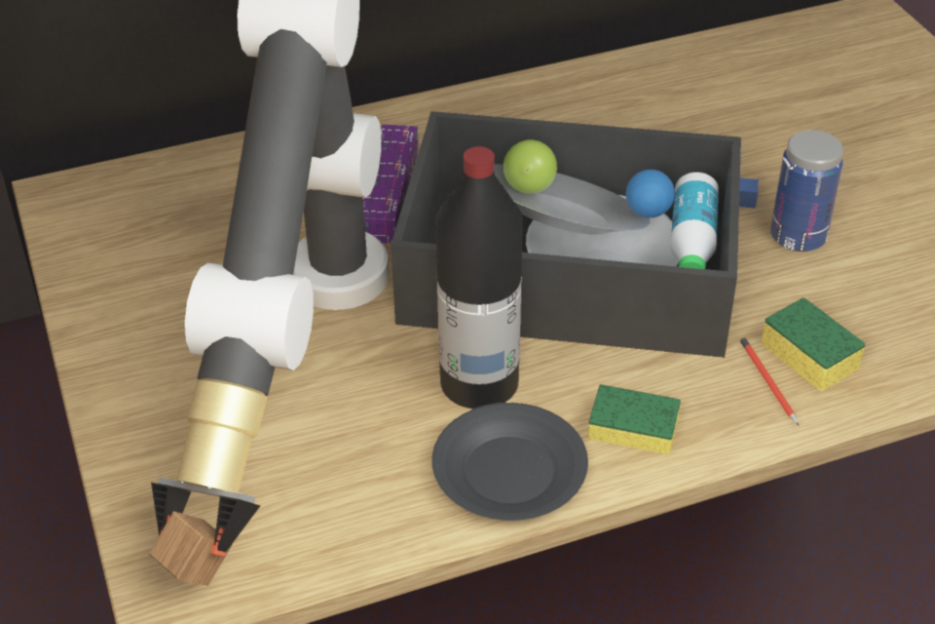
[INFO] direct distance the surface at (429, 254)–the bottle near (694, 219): 0.31 m
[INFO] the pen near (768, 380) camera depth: 1.62 m
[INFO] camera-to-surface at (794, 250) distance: 1.78 m
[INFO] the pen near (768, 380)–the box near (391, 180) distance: 0.54 m
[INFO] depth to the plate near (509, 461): 1.54 m
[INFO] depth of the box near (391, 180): 1.84 m
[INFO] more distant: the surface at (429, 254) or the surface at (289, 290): The surface at (429, 254)
